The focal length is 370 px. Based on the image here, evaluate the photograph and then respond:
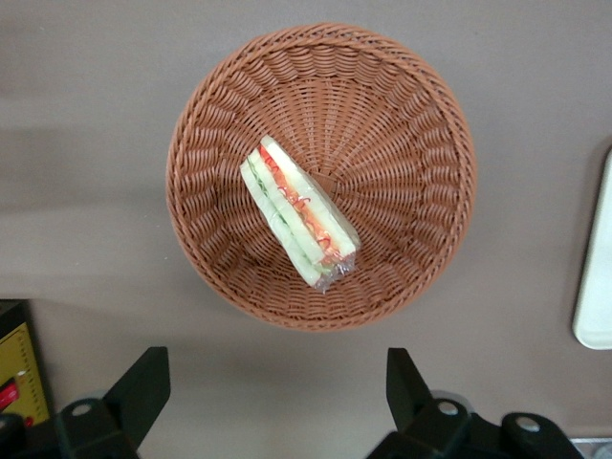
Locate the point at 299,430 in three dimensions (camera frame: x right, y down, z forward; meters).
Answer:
(-0.012, 0.269, 0.507)

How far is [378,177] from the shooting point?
15.21 inches

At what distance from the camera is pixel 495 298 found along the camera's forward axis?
17.74 inches

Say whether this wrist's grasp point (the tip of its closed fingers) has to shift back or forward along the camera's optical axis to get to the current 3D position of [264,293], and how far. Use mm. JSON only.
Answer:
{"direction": "forward", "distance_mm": 240}

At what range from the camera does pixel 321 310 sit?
40.3 centimetres

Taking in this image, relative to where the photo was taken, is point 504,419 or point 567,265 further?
point 567,265

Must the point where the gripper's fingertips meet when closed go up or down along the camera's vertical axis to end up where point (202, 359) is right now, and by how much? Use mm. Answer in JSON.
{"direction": "down", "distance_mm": 106}

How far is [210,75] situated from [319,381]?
1.248ft

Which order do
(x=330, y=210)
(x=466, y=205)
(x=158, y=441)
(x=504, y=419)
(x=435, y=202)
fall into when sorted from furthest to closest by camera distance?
(x=158, y=441)
(x=435, y=202)
(x=466, y=205)
(x=330, y=210)
(x=504, y=419)

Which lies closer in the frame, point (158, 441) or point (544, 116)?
point (544, 116)

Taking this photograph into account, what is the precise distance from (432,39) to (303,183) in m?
0.198

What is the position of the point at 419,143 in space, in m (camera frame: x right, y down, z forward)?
(0.113, -0.093, 0.378)

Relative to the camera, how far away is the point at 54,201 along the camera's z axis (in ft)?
1.331

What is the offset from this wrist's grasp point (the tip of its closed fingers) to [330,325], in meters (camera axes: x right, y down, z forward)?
(0.035, 0.045, 0.232)

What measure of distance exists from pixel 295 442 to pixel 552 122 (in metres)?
0.507

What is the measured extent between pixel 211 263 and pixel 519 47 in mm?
377

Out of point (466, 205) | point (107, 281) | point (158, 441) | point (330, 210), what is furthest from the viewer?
point (158, 441)

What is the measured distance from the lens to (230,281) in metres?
0.387

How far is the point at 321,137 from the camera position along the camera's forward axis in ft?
1.228

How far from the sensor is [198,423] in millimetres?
500

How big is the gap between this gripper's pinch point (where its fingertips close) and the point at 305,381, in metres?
0.347

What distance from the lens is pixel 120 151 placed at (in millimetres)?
391

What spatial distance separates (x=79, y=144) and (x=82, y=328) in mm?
223

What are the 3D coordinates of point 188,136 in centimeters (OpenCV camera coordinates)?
(-10.8, -8.9, 33.4)

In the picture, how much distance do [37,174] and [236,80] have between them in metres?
0.248

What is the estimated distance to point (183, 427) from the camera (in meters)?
0.502
